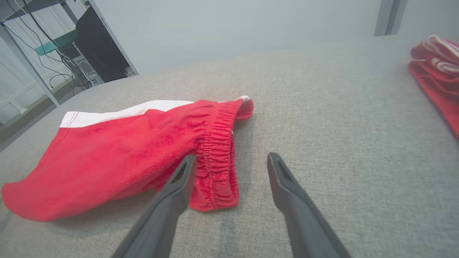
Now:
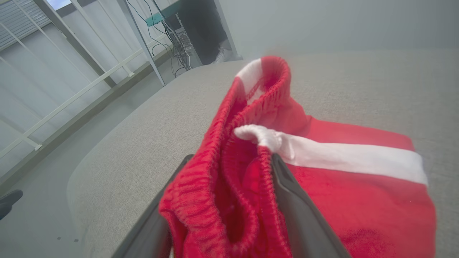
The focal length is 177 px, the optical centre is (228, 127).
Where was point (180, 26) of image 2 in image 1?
[79, 54]
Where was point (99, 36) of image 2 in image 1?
out of view
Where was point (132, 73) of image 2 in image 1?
[24, 109]
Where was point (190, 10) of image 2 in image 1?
[88, 38]
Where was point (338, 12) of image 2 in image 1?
[208, 36]
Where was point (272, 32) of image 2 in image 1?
[165, 54]
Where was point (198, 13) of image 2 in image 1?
[98, 41]
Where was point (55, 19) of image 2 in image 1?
out of view
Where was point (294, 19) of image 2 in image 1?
[180, 42]
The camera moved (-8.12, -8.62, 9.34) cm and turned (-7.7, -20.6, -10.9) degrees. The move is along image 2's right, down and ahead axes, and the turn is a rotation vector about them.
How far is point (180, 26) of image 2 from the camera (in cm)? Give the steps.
Same point in image 1: (79, 54)
Lens distortion: small
Without the rotation = (79, 54) rotated by (7.7, 20.6, 10.9) degrees = (174, 23)
Shift in x = 174 - 180 = -6 px, too small to triangulate
Depth by eye ~ 107.7 cm
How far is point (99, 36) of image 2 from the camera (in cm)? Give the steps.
Same point in image 1: out of view, so can't triangulate
Depth by eye ~ 139.7 cm
